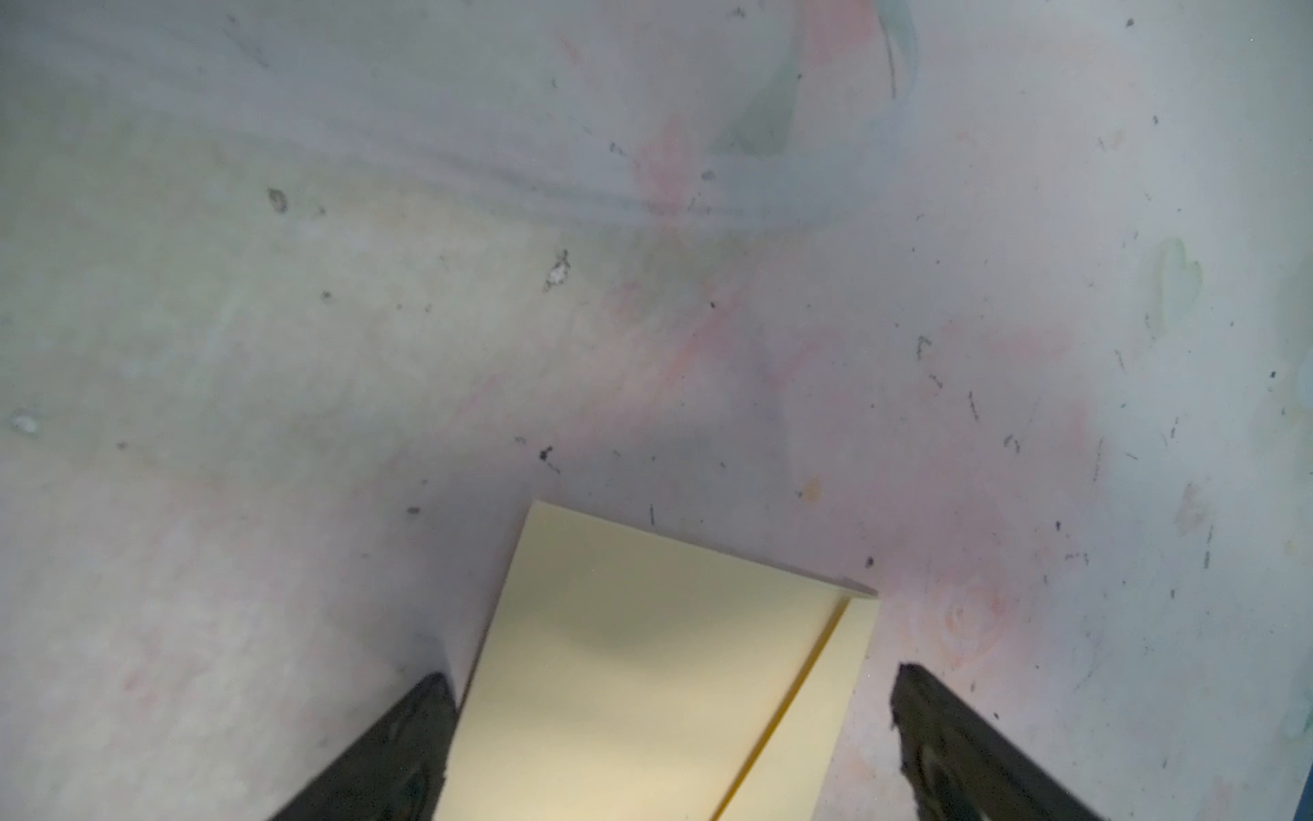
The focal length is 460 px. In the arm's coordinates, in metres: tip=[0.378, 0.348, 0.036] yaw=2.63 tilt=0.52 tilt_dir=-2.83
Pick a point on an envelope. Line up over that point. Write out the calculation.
Envelope: pixel (663, 682)
Spot straight below the gripper: (632, 642)
Error right in the picture ≈ 0.008 m
Error up in the picture ≈ -0.012 m
Picture right, in the arm's axes = (cos(yaw), sin(yaw)) = (cos(2.63), sin(2.63)) = (-0.872, 0.490)
Picture up, in the arm's axes = (-sin(yaw), cos(yaw)) = (-0.490, -0.872)
Move = error right × picture right + error up × picture up = 0.008 × (-0.872, 0.490) + (-0.012) × (-0.490, -0.872) = (-0.001, 0.014) m
Target = tip + move = (0.378, 0.348) + (-0.001, 0.014) = (0.377, 0.362) m
Length of the move = √((-0.001)² + 0.014²) = 0.014 m
Lined up already (within 0.02 m)? 0.014 < 0.02, so yes
